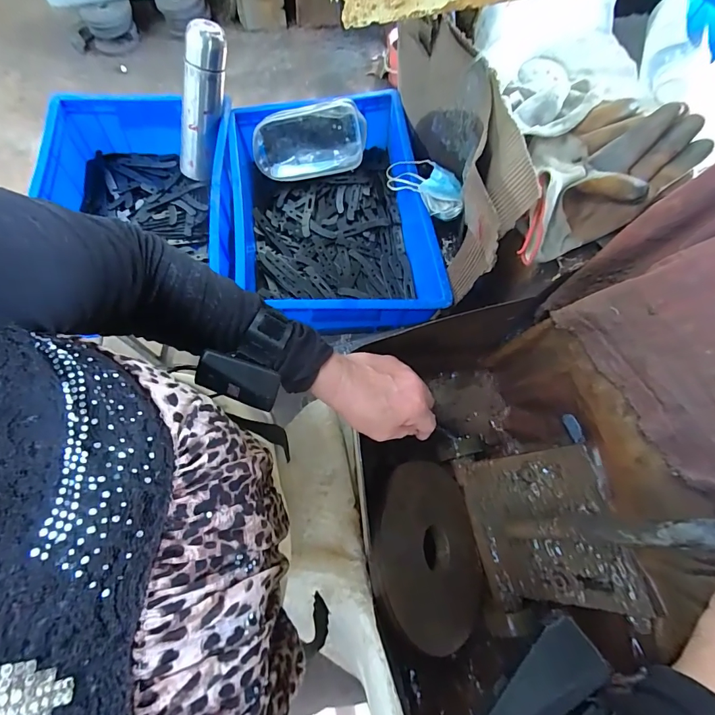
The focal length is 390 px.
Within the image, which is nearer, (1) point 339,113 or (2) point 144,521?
(2) point 144,521

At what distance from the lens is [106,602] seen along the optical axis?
15.5 cm

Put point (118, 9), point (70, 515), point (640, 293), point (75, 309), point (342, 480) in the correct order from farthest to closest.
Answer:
point (118, 9)
point (342, 480)
point (640, 293)
point (75, 309)
point (70, 515)

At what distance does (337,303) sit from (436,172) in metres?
0.248

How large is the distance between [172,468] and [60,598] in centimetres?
5.9

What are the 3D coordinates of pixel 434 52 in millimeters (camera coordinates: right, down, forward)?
(97, -392, 490)

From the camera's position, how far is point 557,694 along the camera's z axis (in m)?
0.214

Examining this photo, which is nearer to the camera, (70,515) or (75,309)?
(70,515)

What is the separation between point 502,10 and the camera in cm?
47.6

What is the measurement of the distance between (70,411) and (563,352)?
436 mm

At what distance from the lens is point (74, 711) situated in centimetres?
14.0

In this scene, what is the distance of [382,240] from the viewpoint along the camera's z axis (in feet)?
2.283

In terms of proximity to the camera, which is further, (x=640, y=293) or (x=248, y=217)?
(x=248, y=217)

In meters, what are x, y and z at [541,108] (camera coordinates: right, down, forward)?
(0.199, -0.274, 0.431)

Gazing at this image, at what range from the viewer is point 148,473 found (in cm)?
17.8

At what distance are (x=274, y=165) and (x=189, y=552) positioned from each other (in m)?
0.675

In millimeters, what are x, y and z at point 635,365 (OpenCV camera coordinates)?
(229, 5, 349)

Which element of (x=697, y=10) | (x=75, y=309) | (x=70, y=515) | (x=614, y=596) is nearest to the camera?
(x=70, y=515)

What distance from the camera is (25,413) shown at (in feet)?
0.472

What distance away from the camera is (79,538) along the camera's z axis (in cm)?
15.4

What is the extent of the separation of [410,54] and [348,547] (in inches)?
25.61

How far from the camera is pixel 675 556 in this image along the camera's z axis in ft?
1.138

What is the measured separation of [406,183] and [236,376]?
1.431 ft
